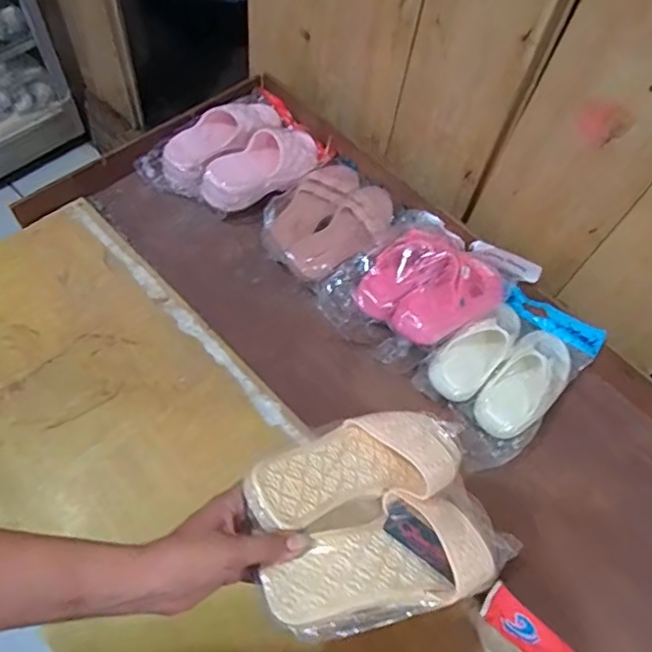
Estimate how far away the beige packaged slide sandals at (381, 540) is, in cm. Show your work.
Edge pixels: (272, 614), (519, 540)
True size ≈ 23.4 cm
Apparent size = √((519 − 272)² + (614 − 540)²) = 258 px
Focal length ≈ 570 px
Distance = focal length × true size ÷ apparent size = 570 × 23.4 ÷ 258 = 51.7 cm
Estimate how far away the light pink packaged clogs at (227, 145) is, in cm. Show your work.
Edge pixels: (149, 184), (282, 100)
True size ≈ 27.3 cm
Apparent size = √((282 − 149)² + (184 − 100)²) = 157 px
Distance = focal length × true size ÷ apparent size = 570 × 27.3 ÷ 157 = 99.1 cm
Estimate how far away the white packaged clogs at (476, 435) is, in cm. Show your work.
Edge pixels: (465, 467), (602, 330)
True size ≈ 28.7 cm
Apparent size = √((602 − 465)² + (467 − 330)²) = 194 px
Distance = focal length × true size ÷ apparent size = 570 × 28.7 ÷ 194 = 84.3 cm
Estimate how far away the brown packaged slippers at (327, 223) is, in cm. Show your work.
Edge pixels: (278, 261), (375, 185)
True size ≈ 20.4 cm
Apparent size = √((375 − 278)² + (261 − 185)²) = 123 px
Distance = focal length × true size ÷ apparent size = 570 × 20.4 ÷ 123 = 94.5 cm
